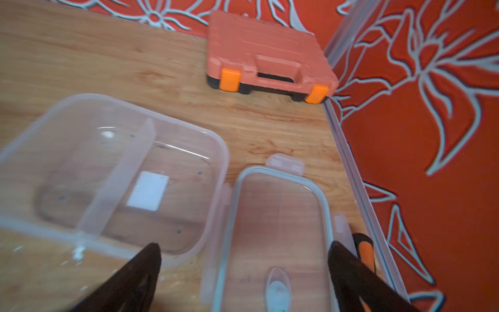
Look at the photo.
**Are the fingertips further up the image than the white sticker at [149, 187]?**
No

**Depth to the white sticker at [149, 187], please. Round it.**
Around 23 centimetres

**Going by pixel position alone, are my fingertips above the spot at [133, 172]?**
No

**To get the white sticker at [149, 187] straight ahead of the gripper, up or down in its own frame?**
Down

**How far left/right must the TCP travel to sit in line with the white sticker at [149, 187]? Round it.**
Left by 12 centimetres

